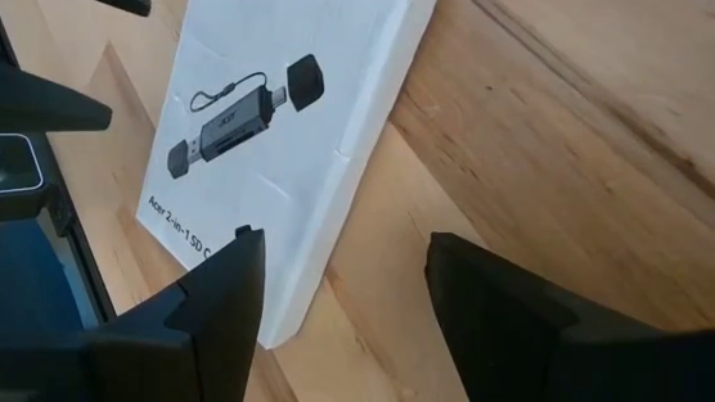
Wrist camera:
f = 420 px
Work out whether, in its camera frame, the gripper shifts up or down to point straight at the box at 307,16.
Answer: Up
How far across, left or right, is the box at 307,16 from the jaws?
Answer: Left: 11 mm
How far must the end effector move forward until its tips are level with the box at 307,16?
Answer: 30 mm
